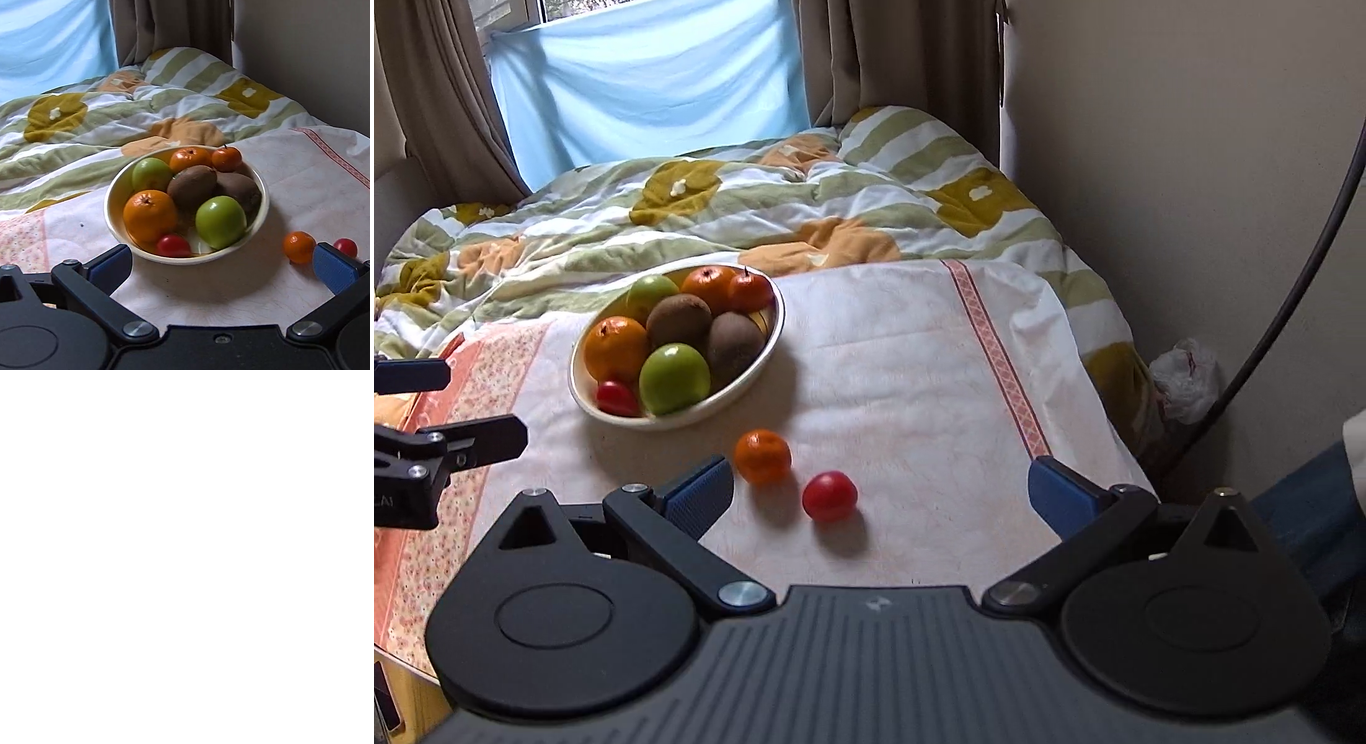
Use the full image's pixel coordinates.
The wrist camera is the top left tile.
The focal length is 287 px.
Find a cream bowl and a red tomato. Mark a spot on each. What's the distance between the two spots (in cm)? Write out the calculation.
Cream bowl: at (263, 201), depth: about 33.5 cm
Red tomato: at (172, 245), depth: about 28.6 cm
Difference in the image plane: about 10.7 cm
Depth difference = 33.5 - 28.6 = 4.9 cm
Straight-line distance = sqrt(difference in the image plane^2 + depth difference^2) = sqrt(10.7^2 + 4.9^2) = 11.8 cm
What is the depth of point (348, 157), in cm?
45.8
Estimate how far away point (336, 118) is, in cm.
105.1
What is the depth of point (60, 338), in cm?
5.1
